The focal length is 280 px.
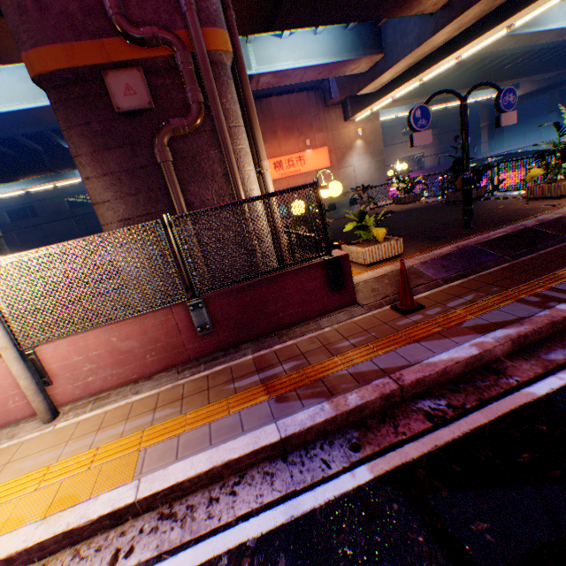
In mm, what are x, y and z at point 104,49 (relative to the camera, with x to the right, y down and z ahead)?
(-2821, -3703, 4480)

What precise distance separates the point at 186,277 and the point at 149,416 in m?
1.90

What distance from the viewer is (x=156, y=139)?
15.5ft

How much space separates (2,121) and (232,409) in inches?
663

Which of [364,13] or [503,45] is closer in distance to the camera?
[364,13]

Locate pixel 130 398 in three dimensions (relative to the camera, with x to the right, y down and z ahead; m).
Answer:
(-2.18, 1.65, 4.04)

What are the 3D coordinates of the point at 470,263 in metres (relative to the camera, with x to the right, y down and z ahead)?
(3.72, -0.39, 5.60)

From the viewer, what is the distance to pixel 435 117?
2050 inches

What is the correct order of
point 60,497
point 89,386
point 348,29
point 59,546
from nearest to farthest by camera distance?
point 59,546
point 60,497
point 89,386
point 348,29

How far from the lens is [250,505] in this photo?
2.43 m

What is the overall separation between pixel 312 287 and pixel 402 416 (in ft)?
7.97

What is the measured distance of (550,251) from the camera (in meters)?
5.48

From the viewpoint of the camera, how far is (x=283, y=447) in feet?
9.22

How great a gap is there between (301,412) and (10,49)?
1252 cm

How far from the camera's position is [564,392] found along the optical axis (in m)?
2.77

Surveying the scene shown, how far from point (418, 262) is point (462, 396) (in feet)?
11.4

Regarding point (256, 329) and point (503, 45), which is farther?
point (503, 45)

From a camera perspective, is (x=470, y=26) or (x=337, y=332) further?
(x=470, y=26)

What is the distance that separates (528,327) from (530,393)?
1012mm

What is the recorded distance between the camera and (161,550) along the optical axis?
226 cm

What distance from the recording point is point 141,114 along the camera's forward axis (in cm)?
486

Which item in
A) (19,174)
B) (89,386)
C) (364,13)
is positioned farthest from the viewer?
(19,174)

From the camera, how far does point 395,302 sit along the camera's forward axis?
4938mm
